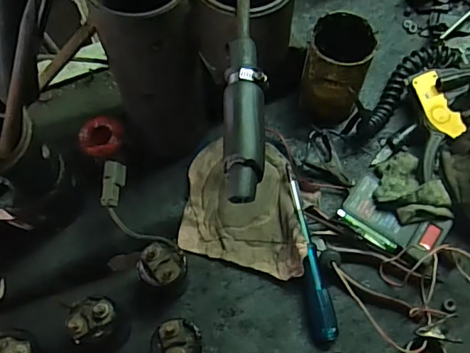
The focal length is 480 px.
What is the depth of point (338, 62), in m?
0.540
